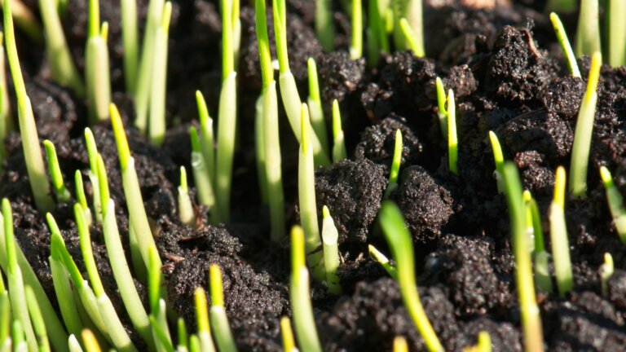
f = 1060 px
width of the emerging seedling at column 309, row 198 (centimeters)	0.3
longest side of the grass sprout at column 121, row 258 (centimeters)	3.9
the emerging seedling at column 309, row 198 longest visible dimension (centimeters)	3.6
